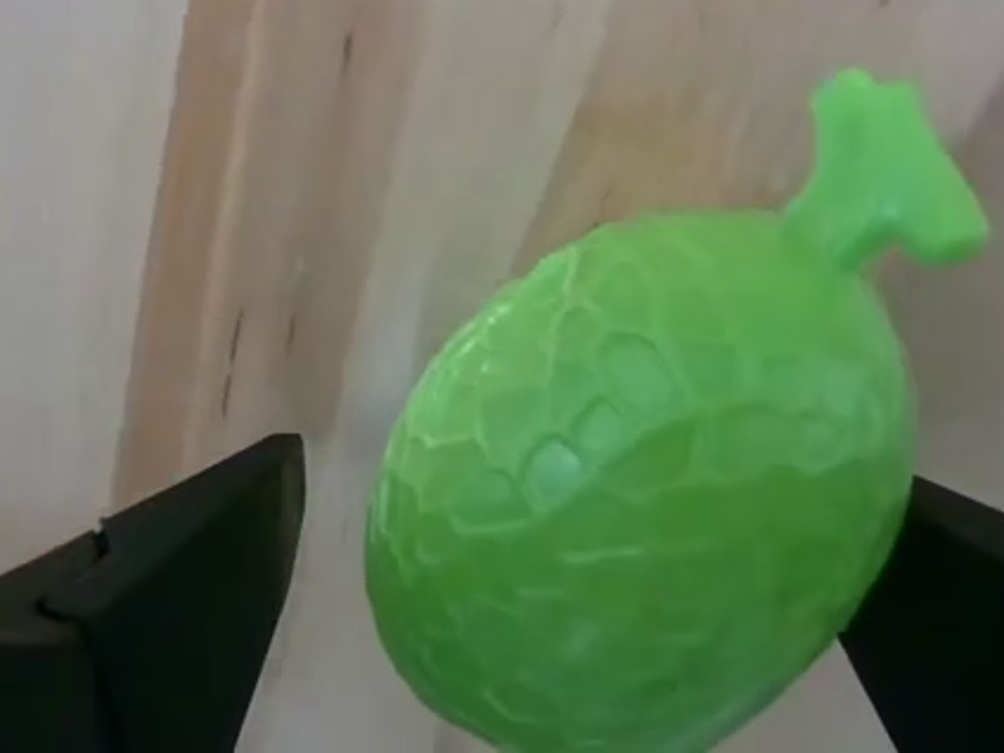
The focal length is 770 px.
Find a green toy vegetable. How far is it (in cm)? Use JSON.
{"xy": [642, 500], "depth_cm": 6.8}
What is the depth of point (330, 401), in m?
0.113
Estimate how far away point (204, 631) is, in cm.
7.6
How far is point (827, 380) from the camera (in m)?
0.068
